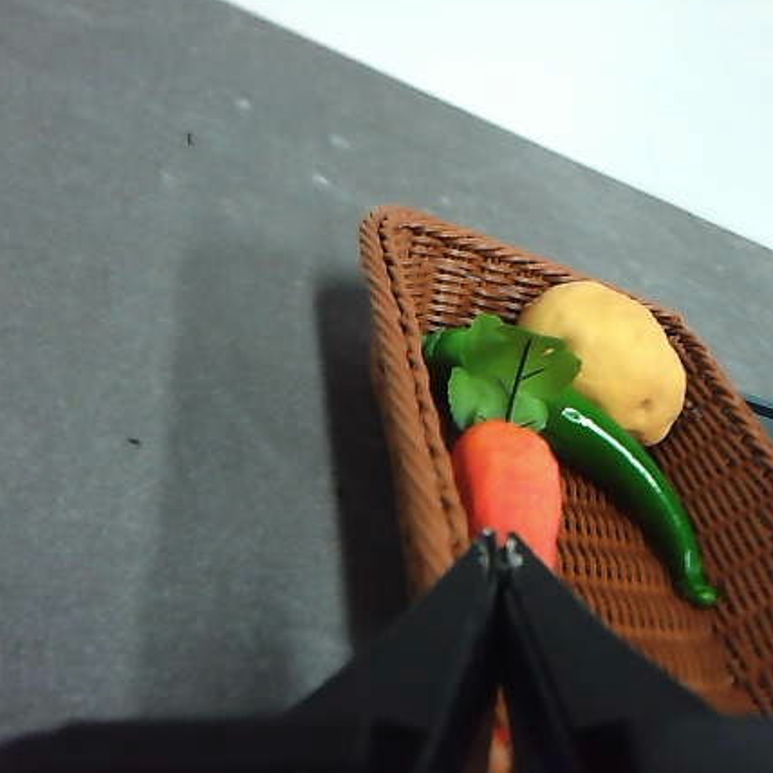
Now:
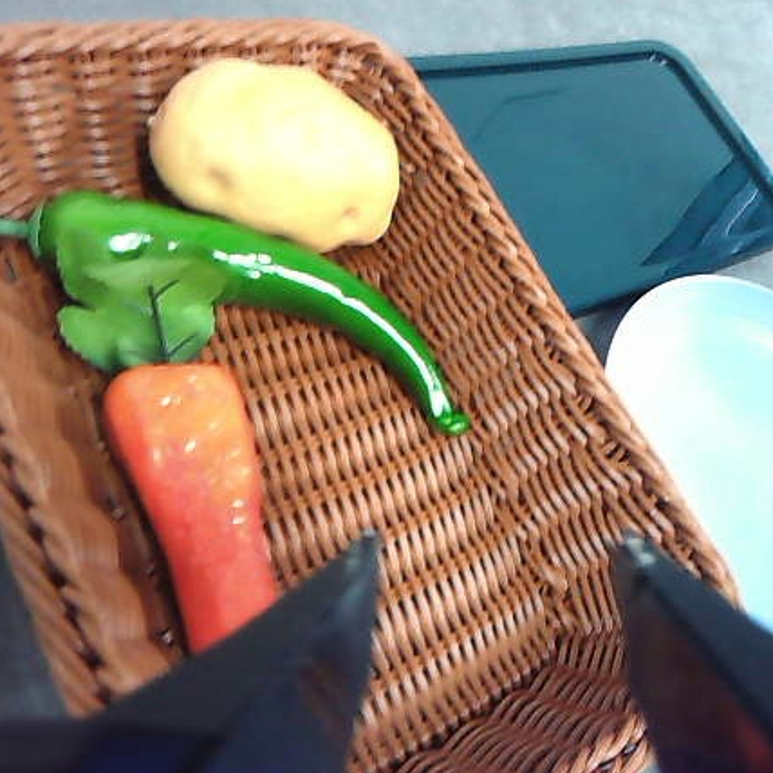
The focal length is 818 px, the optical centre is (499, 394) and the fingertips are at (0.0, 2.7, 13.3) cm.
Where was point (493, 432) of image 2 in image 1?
[740, 617]
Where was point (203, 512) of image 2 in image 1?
[519, 522]
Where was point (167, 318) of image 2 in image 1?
[518, 400]
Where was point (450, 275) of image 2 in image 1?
[714, 482]
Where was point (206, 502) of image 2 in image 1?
[521, 523]
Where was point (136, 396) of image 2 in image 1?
[489, 434]
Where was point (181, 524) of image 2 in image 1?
[501, 524]
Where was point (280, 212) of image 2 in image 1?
[600, 380]
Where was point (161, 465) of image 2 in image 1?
[497, 481]
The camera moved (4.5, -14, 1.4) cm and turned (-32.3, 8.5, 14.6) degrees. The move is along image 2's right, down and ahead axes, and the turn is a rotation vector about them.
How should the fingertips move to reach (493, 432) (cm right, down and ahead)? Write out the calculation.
Match in image 1: (740, 617)
Lens distortion: small
Corrected for the turn = (740, 617) rotated by (32.3, -8.5, -14.6) degrees = (603, 94)
Disparity in y = 94 − 432 = -338 px
Pixels from centre = 94 − 394 = -300 px
Depth = (focal length × move down − pixels from centre × move ahead) / disparity = (818 × (-14) − (-300) × 1.4) / (-338) = (-11452 − (-420)) / (-338) = -11032 / (-338) = 32.6 cm
Right of the camera = (x − centre x) × depth / focal length = (493 − 499) × 32.6 / 818 = -0.2 cm
Down from the camera = (y − centre y) × depth / focal length = (432 − 394) × 32.6 / 818 = 1.5 cm
Offset = (right, down, depth) − fingertips = (-0.2, 1.5, 32.6) − (0.0, 2.7, 13.3) = (-0.2, -1.2, 19.3) cm
Between the fingers? no
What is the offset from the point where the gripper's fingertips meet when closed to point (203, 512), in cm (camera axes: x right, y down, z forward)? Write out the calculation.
Match in image 1: (519, 522)
Lens distortion: small
Corrected for the turn = (519, 522) rotated by (32.3, -8.5, -14.6) degrees = (363, 50)
Disparity in y = 50 − 512 = -462 px
Pixels from centre = 50 − 394 = -344 px
Depth = (focal length × move down − pixels from centre × move ahead) / disparity = (818 × (-14) − (-344) × 1.4) / (-462) = (-11452 − (-481.6)) / (-462) = -10970.4 / (-462) = 23.7 cm
Right of the camera = (x − centre x) × depth / focal length = (203 − 499) × 23.7 / 818 = -8.6 cm
Down from the camera = (y − centre y) × depth / focal length = (512 − 394) × 23.7 / 818 = 3.4 cm
Offset = (right, down, depth) − fingertips = (-8.6, 3.4, 23.7) − (0.0, 2.7, 13.3) = (-8.6, 0.7, 10.4) cm
Between the fingers? no
